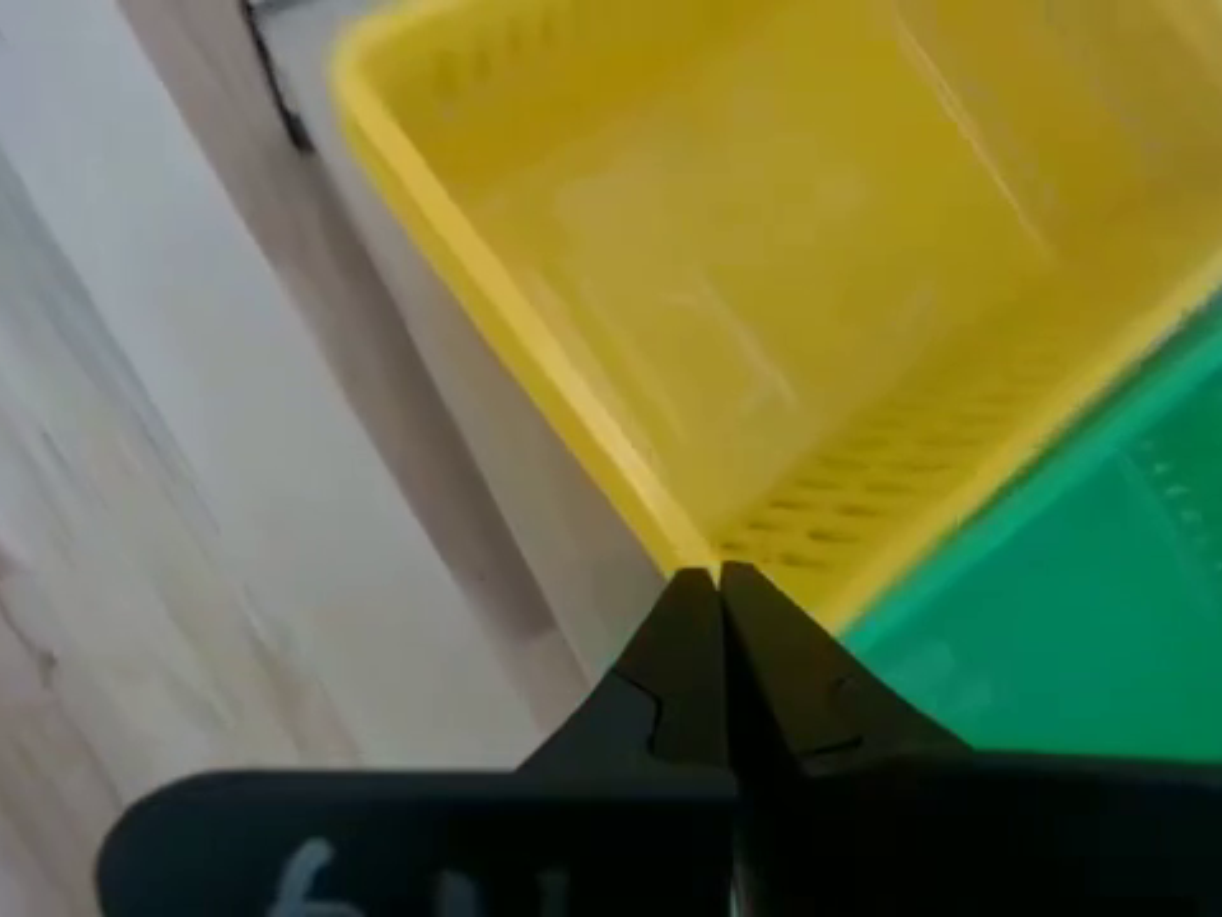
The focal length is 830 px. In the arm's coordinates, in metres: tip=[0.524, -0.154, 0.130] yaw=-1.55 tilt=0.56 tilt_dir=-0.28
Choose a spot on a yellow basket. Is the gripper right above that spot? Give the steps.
Yellow basket: pixel (818, 230)
Spot straight below the gripper: (580, 602)
Offset right in the picture ≈ 0.058 m
Offset up in the picture ≈ 0.098 m
Picture right, in the arm's axes = (cos(yaw), sin(yaw)) = (cos(-1.55), sin(-1.55)) = (0.021, -1.000)
Picture up, in the arm's axes = (-sin(yaw), cos(yaw)) = (1.000, 0.021)
Move = offset right · picture right + offset up · picture up = 0.058 · (0.021, -1.000) + 0.098 · (1.000, 0.021) = (0.099, -0.056) m
New position = tip + move = (0.524, -0.154) + (0.099, -0.056) = (0.623, -0.210) m
Length of the move = √(0.099² + (-0.056)²) = 0.114 m
Lined up (within 0.02 m)? 0.114 ≥ 0.02, so no
